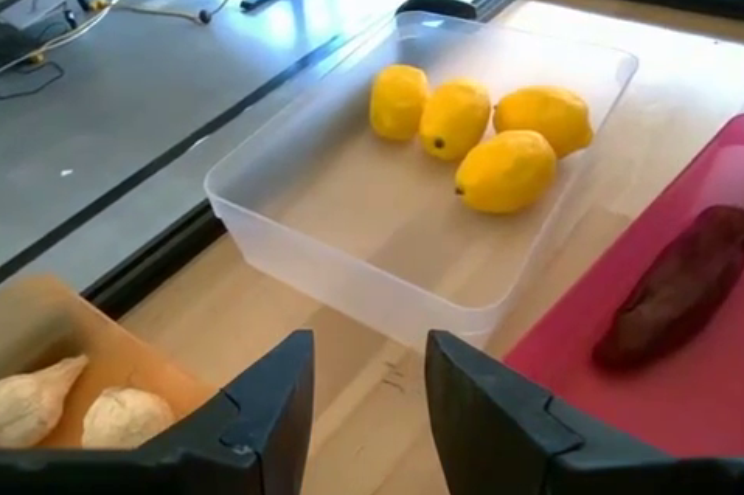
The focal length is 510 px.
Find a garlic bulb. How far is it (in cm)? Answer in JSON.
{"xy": [16, 405], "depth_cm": 25.0}
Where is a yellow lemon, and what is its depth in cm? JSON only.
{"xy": [458, 107], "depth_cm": 36.1}
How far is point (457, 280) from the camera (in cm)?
31.4
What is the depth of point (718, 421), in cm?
24.3
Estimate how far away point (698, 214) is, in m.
0.302
